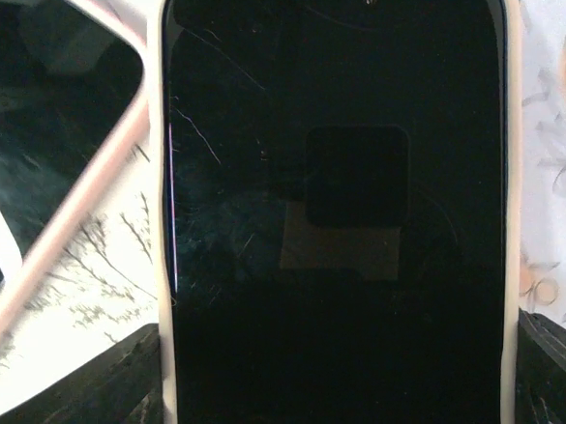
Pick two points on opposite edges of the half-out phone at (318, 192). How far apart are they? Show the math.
True size ≈ 7.1 cm
Edge pixels: (159, 192), (518, 192)
Size in pixels = 518 − 159 = 359 px
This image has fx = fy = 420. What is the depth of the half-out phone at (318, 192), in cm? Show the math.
Depth = focal length × true size ÷ size in pixels = 420 × 7.1 ÷ 359 = 8.3 cm
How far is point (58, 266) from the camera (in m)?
0.121
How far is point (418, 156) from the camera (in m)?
0.079
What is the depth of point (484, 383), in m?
0.081
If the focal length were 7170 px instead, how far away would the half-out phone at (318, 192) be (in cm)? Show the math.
Depth = focal length × true size ÷ size in pixels = 7170 × 7.1 ÷ 359 = 141.8 cm
